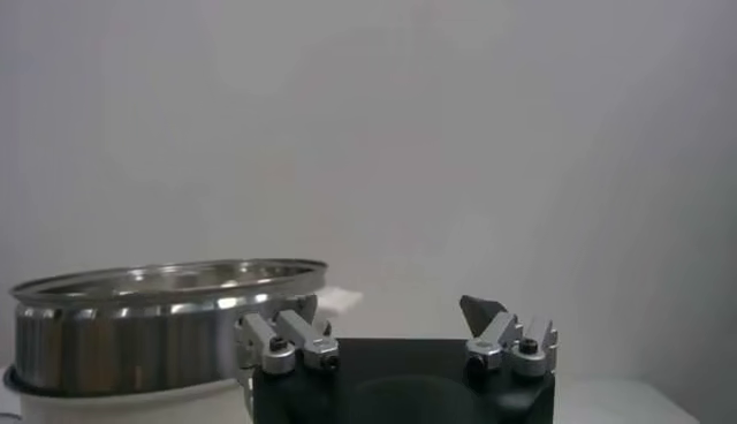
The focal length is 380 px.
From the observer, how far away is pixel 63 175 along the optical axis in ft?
2.10

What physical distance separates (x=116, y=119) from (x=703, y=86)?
914 millimetres

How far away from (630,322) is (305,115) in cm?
61.4

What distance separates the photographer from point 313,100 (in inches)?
24.71

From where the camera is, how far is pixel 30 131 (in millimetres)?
630

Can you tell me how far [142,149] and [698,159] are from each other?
87.4cm

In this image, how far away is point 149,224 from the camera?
64.4 centimetres

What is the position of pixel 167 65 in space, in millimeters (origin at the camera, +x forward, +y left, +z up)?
(609, 330, 243)

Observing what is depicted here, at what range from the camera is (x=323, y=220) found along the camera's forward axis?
2.125 ft

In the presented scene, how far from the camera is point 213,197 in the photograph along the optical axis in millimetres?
648

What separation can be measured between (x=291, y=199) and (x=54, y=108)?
16.29 inches

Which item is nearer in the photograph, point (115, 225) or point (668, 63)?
point (668, 63)

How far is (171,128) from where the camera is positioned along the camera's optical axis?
0.63 m

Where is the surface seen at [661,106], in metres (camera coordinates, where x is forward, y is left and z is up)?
(0.574, -0.438, 0.166)

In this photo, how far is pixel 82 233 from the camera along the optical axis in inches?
25.55

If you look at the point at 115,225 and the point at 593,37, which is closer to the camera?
the point at 593,37
